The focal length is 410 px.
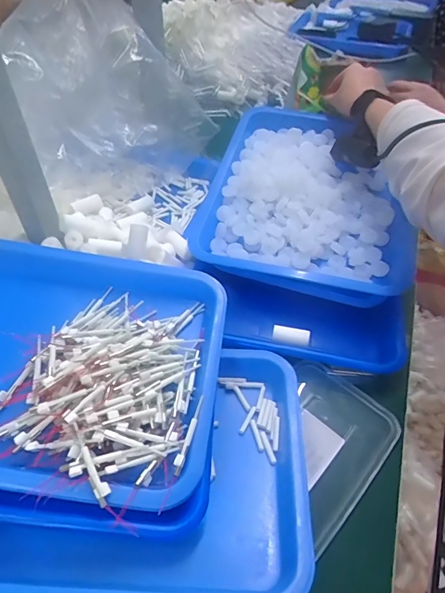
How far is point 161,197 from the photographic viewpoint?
2.095 feet

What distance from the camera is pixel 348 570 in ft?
1.10

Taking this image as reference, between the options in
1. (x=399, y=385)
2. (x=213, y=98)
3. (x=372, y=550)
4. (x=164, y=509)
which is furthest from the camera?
(x=213, y=98)

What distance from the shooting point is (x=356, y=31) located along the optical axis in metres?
1.15

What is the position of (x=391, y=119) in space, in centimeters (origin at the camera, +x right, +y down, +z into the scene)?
(18.8, -19.8, 45.4)

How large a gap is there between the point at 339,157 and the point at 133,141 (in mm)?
297

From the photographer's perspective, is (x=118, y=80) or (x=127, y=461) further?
(x=118, y=80)

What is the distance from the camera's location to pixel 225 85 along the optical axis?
2.904 feet

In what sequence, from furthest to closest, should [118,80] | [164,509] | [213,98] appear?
1. [213,98]
2. [118,80]
3. [164,509]

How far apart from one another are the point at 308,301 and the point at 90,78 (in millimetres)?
424

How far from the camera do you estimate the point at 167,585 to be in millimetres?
286

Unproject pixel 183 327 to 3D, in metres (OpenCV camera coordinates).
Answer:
(-0.039, 0.031, 0.409)

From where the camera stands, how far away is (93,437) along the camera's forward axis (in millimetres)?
312

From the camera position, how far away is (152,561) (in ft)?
0.97

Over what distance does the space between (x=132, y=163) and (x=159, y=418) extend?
410 mm

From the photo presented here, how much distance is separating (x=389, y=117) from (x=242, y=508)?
0.43 m

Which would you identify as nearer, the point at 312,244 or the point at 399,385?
the point at 399,385

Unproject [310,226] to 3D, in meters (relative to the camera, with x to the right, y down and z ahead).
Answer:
(0.110, -0.088, 0.508)

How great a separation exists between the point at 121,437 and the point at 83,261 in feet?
0.61

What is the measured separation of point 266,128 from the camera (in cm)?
63.7

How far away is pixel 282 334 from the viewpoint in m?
0.45

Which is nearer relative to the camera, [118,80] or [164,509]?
[164,509]

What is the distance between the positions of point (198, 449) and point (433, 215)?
0.29 m
